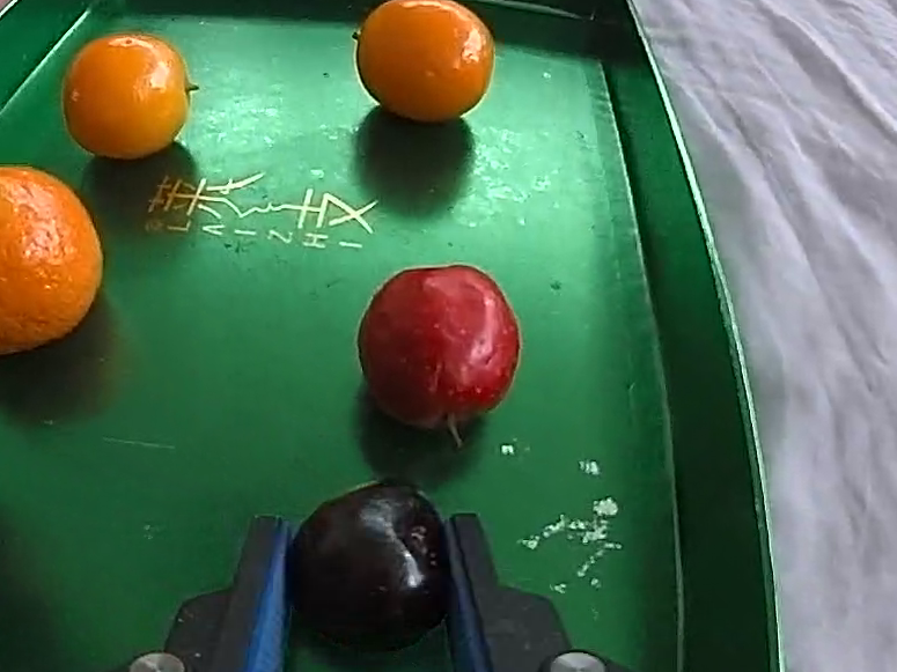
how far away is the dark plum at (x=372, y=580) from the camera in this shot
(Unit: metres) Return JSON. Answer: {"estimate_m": 0.107}
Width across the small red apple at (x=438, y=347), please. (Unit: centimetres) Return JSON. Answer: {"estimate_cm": 3.2}
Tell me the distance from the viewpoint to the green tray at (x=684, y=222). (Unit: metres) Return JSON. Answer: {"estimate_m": 0.161}
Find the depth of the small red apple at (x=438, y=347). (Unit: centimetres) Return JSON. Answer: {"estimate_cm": 13.3}
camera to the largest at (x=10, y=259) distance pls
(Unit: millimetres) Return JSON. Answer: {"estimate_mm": 136}
